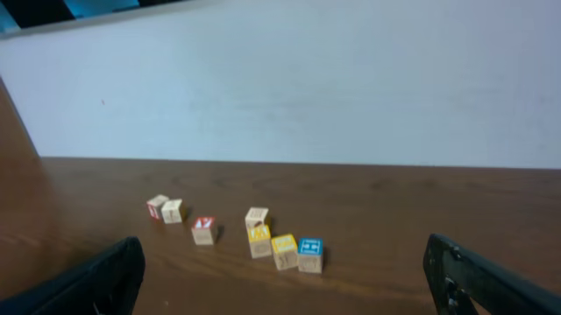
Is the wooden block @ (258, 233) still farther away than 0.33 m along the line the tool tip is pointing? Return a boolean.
false

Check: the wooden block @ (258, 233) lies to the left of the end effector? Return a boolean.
true

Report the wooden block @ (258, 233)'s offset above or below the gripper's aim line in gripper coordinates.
0.190 m down

